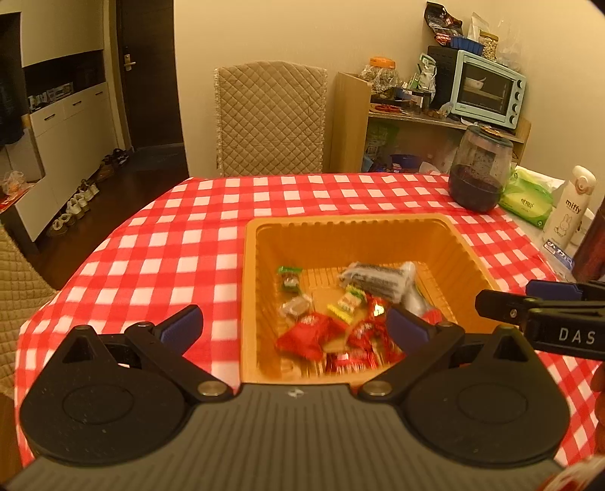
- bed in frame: nope
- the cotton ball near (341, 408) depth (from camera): can't see any cotton ball
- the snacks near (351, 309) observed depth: 0.296 metres
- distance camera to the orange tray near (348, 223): 0.339 metres
